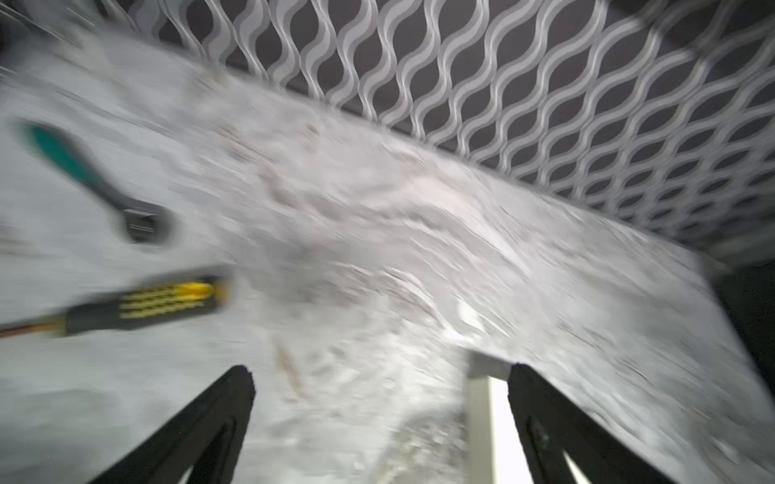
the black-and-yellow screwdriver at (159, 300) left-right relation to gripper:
left
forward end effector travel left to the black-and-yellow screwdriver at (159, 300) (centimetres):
8.6
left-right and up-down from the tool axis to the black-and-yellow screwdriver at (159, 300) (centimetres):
left 15.6, down 4.0
